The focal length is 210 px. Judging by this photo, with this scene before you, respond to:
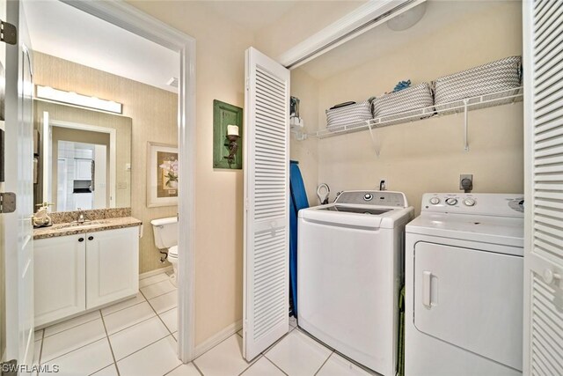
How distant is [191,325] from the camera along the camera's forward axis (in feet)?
4.84

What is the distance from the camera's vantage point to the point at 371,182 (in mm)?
2068

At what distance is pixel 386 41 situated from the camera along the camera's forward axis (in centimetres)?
184

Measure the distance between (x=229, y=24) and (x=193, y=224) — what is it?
1.60 m

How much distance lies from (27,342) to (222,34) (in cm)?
239

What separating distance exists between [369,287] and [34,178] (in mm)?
3042

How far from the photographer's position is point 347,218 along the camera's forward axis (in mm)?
1405

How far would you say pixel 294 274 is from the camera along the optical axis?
6.27 feet

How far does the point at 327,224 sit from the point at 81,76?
9.94 feet

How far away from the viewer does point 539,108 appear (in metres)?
0.80

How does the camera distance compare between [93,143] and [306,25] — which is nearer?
[306,25]

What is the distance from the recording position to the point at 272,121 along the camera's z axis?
163cm

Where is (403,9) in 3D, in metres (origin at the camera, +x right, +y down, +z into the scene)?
(0.69, -1.01, 1.21)

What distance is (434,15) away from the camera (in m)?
1.58

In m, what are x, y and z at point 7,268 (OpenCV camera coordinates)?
(-1.19, 0.35, 0.92)

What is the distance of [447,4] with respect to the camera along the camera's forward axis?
1.48 meters

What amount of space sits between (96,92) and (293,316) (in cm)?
320

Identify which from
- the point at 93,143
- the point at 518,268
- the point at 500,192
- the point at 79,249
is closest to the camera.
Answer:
the point at 518,268

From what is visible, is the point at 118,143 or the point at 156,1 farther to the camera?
the point at 118,143

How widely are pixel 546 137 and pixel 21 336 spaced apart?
2.42 metres

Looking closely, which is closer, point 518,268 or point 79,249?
point 518,268

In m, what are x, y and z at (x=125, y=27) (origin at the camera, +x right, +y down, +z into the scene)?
(-0.92, -0.94, 1.25)

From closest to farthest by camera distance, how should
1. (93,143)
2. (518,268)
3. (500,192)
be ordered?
1. (518,268)
2. (500,192)
3. (93,143)
